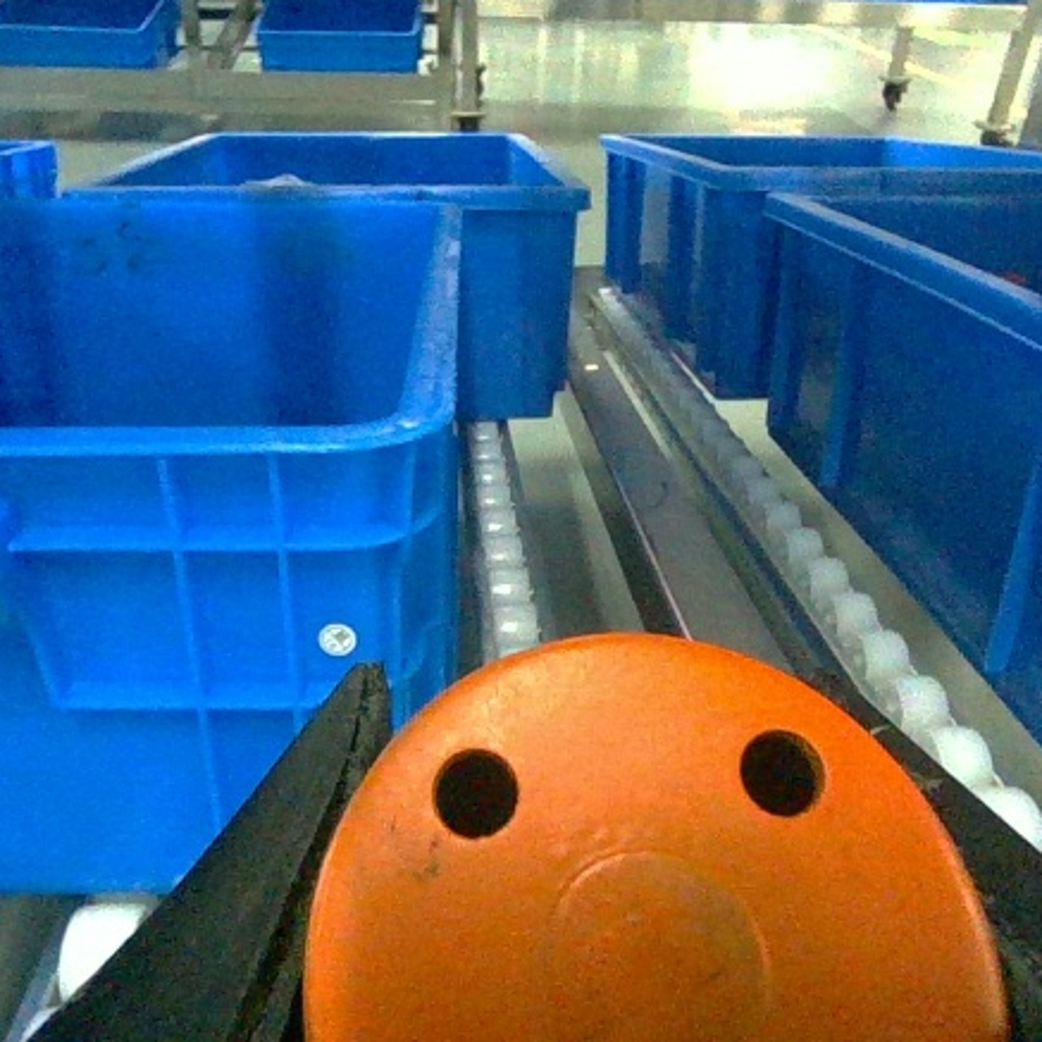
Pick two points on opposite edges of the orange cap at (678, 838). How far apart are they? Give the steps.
Actual size ≈ 4.3 cm
Opposite edges: (335, 838), (947, 838)
Size in pixels = 947 - 335 = 612 px
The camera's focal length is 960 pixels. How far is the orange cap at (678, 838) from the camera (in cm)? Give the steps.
Distance from the camera = focal length · actual size / size in pixels = 960 · 4.3 / 612 = 6.7 cm
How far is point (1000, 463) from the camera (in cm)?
40.4
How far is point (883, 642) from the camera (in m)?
0.46
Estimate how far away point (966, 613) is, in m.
0.44
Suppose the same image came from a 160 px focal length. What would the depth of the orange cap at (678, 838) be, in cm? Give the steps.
Distance from the camera = focal length · actual size / size in pixels = 160 · 4.3 / 612 = 1.1 cm
